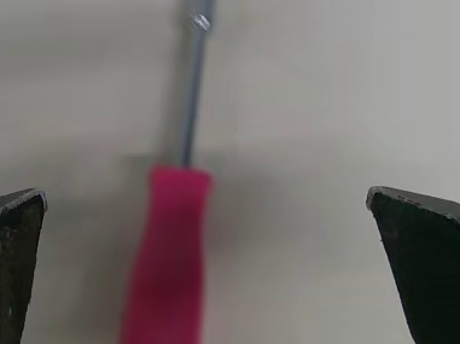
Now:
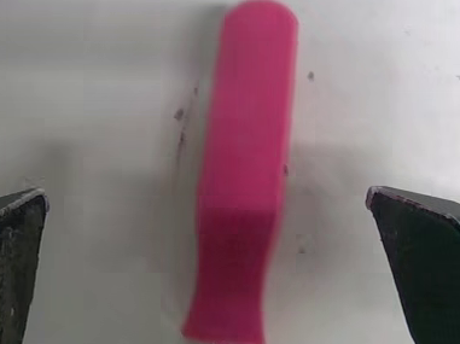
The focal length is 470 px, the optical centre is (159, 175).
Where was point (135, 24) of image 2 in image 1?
out of view
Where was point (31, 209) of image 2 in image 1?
on the gripper
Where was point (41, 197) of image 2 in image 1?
on the gripper
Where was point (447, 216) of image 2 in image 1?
on the gripper
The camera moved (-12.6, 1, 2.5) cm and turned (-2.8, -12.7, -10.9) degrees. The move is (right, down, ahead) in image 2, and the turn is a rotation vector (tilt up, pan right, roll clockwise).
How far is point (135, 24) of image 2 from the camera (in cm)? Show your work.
Same point in image 1: out of view, so can't triangulate
Estimated depth ≈ 13.8 cm
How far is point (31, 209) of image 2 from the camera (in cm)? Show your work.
Same point in image 1: it moves with the camera, so can't triangulate
Estimated depth ≈ 9.5 cm
